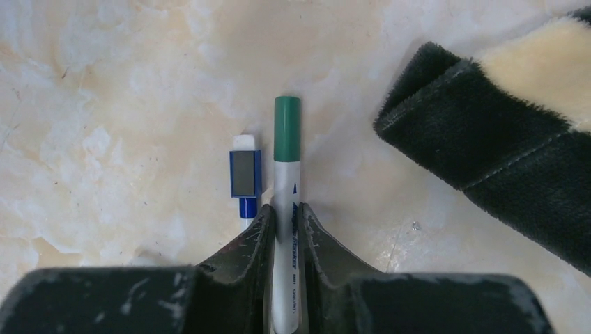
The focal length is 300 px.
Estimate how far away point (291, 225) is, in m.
0.145
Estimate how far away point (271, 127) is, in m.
0.150
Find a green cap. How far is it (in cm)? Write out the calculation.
Location: (286, 142)
Edges: (287, 96), (287, 161)
Span in the image = 161 − 96 = 65 px
True span ≈ 3.0 cm
Distance = focal length × true span ÷ span in the image = 300 × 3.0 ÷ 65 = 13.8 cm
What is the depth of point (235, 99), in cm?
15.1
